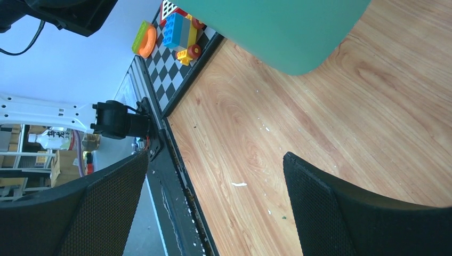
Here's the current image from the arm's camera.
Input: How far is the checkerboard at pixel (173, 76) laterally from where the fingertips are in inches? A rough figure will do.
Output: 5 left
Input: Estimate how far the teal container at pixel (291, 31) sits to the left or right of the gripper tips. (Unit: inches) A rough figure will do.
Output: 3 right
Input: How far ahead, along the approach direction, is the teal container from the gripper fingers in inches? A rough figure will do. Just the number.
Output: 7
